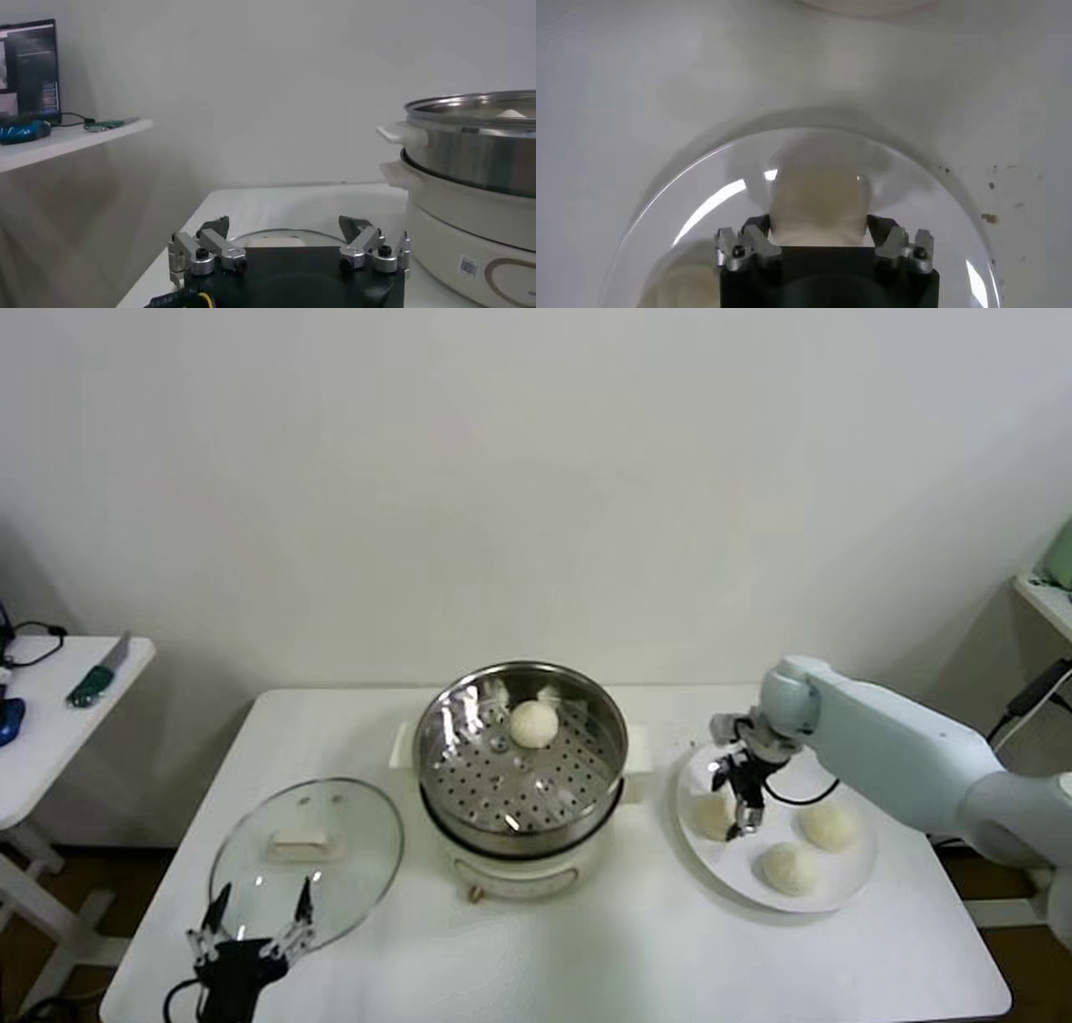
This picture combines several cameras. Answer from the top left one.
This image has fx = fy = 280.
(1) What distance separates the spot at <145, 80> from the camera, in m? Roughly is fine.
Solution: 0.73 m
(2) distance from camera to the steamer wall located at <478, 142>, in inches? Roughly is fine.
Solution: 11 in
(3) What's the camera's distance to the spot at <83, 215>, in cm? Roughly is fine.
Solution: 88 cm
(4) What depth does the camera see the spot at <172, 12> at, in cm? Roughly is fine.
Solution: 67 cm
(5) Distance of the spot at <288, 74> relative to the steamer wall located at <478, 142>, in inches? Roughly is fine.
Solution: 18 in
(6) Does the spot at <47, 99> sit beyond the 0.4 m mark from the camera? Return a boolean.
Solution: true
